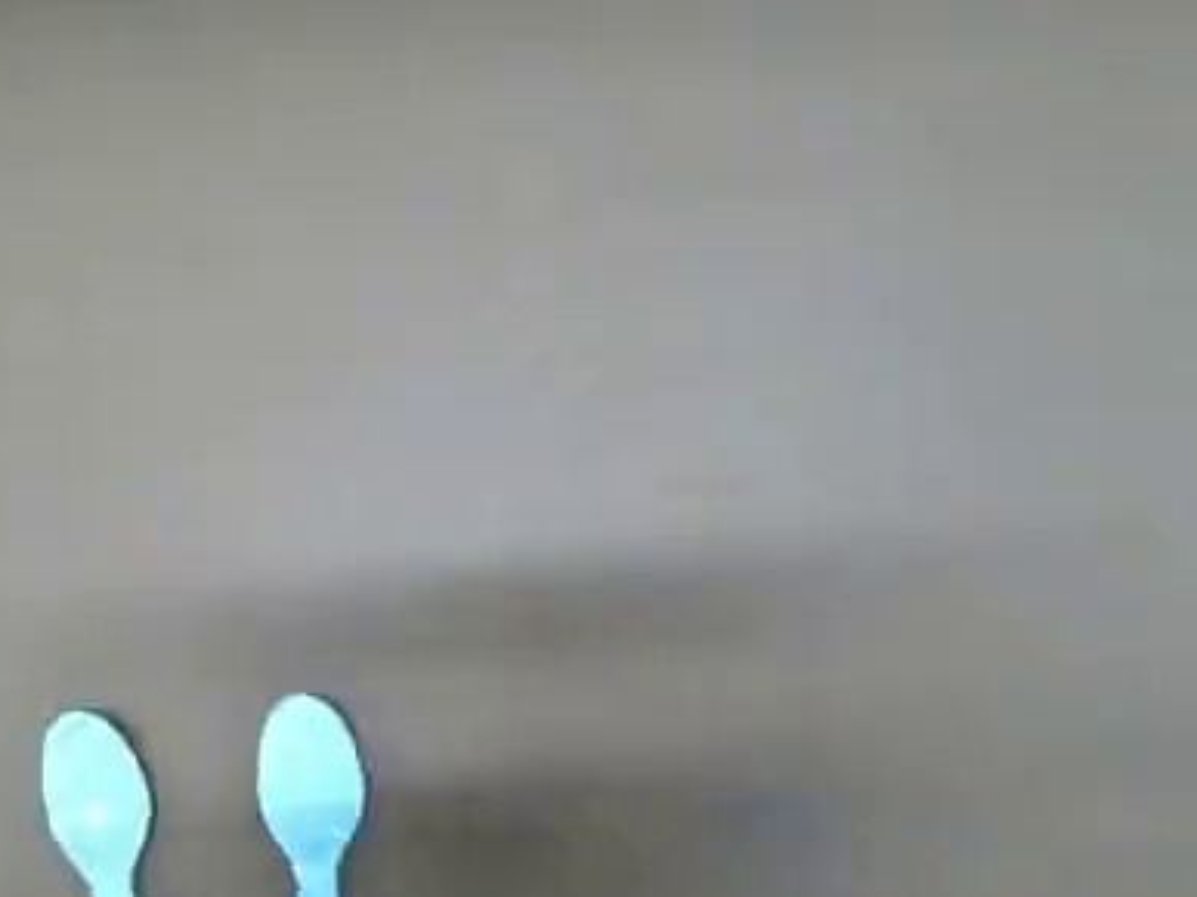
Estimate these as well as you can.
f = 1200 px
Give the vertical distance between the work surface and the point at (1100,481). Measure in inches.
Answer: ~0 inches.
